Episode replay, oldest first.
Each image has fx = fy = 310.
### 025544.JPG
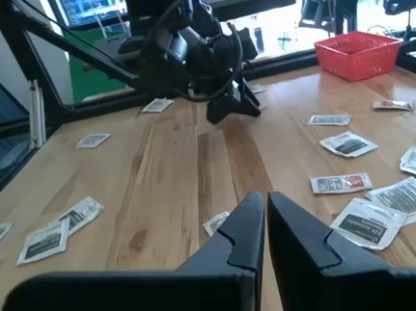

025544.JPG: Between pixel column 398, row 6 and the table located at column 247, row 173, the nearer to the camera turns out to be the table located at column 247, row 173.
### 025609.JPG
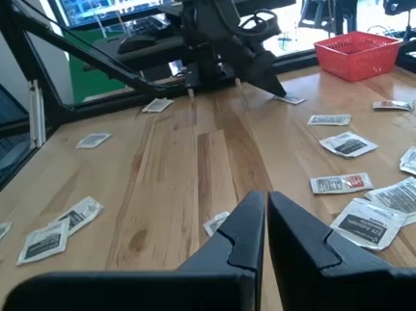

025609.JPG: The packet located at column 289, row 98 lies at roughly 56.4 cm from the camera.
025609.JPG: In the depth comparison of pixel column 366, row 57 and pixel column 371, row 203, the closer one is pixel column 371, row 203.
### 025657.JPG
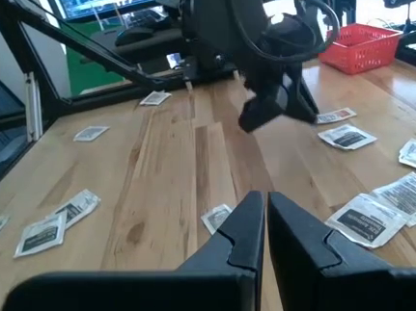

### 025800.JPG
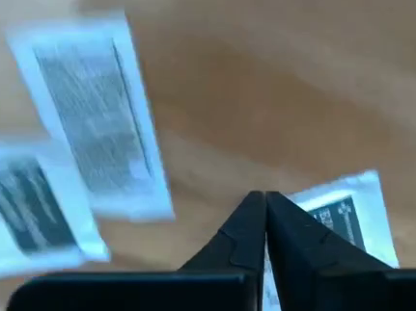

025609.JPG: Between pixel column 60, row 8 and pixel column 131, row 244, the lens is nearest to pixel column 131, row 244.
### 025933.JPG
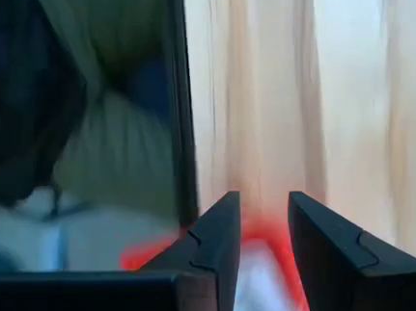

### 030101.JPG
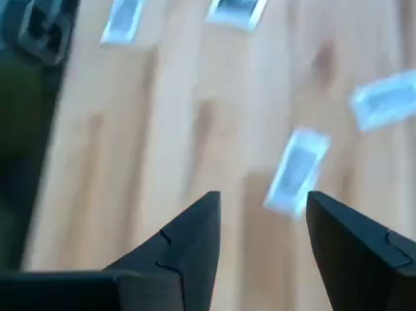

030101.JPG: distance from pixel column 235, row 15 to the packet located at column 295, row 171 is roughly 15.8 cm
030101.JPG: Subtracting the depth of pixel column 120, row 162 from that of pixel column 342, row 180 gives -4.4 cm.
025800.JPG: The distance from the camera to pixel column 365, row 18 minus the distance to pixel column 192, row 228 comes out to -3.4 cm.
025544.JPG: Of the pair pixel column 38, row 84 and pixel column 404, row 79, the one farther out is pixel column 38, row 84.
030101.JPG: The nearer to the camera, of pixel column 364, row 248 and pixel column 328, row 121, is pixel column 364, row 248.
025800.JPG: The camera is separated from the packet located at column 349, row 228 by 11.3 cm.
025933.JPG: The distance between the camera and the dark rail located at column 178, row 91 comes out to 23.0 cm.
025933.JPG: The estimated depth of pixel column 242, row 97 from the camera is 20.4 cm.
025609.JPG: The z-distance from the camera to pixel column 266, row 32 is 52.2 cm.
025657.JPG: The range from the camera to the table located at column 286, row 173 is 35.6 cm.
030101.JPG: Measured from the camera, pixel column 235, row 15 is 29.1 cm away.
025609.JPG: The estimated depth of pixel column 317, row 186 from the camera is 33.6 cm.
